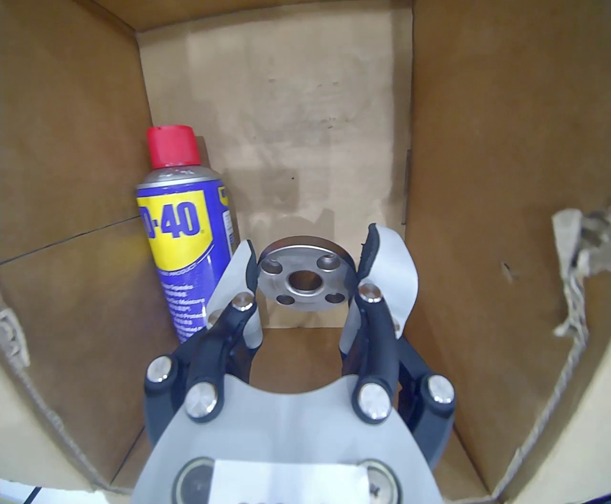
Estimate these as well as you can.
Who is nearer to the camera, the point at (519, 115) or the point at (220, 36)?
the point at (519, 115)
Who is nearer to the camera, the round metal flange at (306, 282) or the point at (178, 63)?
the round metal flange at (306, 282)
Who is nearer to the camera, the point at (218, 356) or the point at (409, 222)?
the point at (218, 356)
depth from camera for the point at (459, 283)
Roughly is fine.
roughly 5 inches
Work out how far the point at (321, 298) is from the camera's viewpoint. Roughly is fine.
roughly 5 inches
